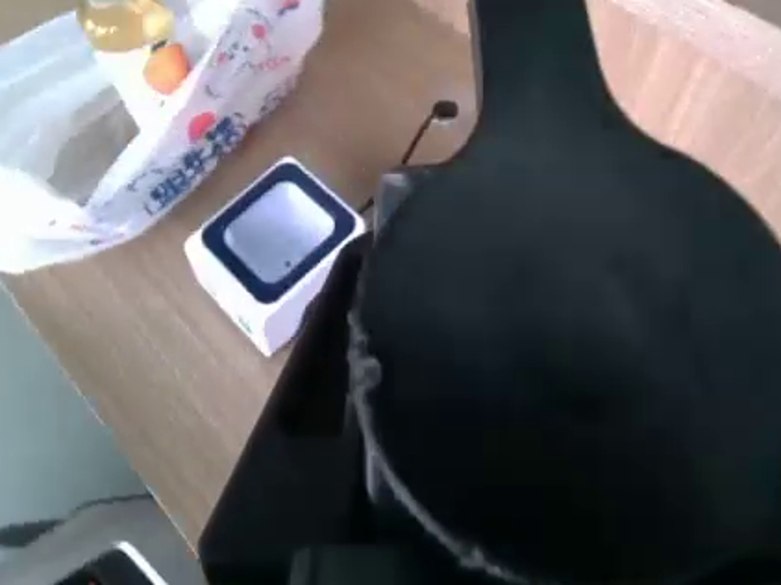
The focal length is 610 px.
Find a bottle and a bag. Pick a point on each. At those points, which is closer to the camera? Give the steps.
Bottle: pixel (124, 17), depth ≈ 41.4 cm
Bag: pixel (19, 152), depth ≈ 48.0 cm
Compare the depths: 41.4 < 48.0
Answer: bottle
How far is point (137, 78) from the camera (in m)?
0.45
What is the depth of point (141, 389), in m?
0.42
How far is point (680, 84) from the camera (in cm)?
44.5
